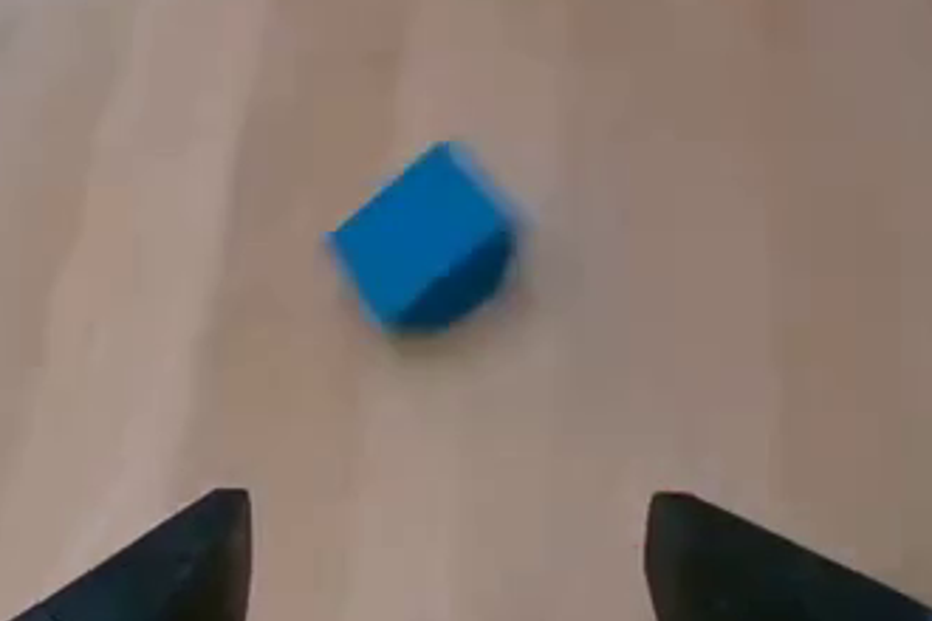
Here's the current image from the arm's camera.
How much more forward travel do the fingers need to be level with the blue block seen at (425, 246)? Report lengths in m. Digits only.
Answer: 0.112
